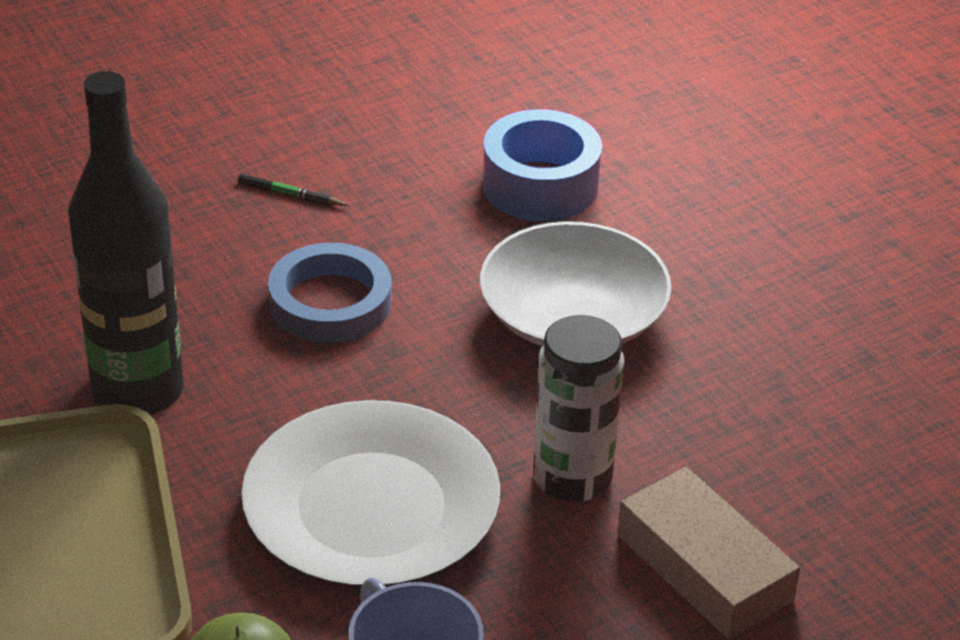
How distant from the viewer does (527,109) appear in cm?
205.5

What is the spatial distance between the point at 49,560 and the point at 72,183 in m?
0.474

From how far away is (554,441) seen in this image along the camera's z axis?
161.2 cm

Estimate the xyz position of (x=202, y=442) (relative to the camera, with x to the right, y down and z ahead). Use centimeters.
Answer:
(-22.2, 9.8, 169.4)

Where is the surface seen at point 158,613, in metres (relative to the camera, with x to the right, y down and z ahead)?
(-0.236, 0.216, 1.552)

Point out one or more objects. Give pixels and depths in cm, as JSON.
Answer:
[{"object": "pencil", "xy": [289, 190], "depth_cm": 193.5}, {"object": "bowl", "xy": [574, 279], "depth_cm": 185.4}]

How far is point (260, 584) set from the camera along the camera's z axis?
1580 mm

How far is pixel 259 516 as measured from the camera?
5.278 feet

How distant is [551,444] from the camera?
161.6 centimetres

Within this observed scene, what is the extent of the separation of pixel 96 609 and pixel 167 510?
0.328 feet

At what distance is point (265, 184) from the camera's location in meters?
1.941

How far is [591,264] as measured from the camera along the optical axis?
1.858 meters

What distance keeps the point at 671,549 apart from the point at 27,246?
0.668 m

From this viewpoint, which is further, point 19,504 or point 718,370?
point 718,370

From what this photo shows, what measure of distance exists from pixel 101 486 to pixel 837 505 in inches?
22.68

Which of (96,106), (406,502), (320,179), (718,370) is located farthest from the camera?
(320,179)

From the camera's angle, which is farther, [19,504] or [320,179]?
[320,179]

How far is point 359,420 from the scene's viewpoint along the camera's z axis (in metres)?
1.696
